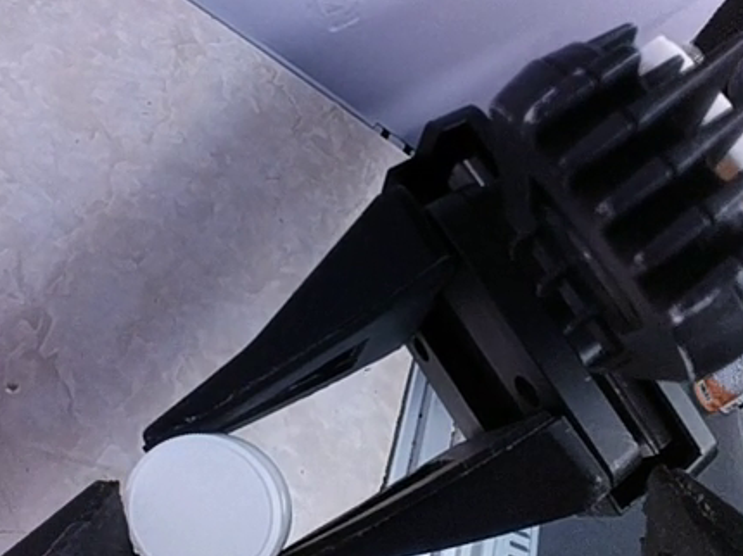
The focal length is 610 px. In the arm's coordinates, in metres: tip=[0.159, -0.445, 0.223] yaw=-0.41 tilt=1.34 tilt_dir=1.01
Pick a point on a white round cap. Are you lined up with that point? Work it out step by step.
White round cap: pixel (208, 499)
Spot straight below the gripper: (338, 540)
Gap right in the picture ≈ -0.027 m
Gap up in the picture ≈ 0.001 m
Picture right, in the arm's axes = (cos(yaw), sin(yaw)) = (cos(-0.41), sin(-0.41)) = (0.917, -0.399)
Picture up, in the arm's axes = (-sin(yaw), cos(yaw)) = (0.399, 0.917)
Move = gap right * picture right + gap up * picture up = -0.027 * (0.917, -0.399) + 0.001 * (0.399, 0.917) = (-0.024, 0.012) m
Goal = tip + move = (0.159, -0.445) + (-0.024, 0.012) = (0.135, -0.433) m
Distance to move = sqrt((-0.024)^2 + 0.012^2) = 0.027 m
Lined up (within 0.02 m)? 0.027 >= 0.02, so no
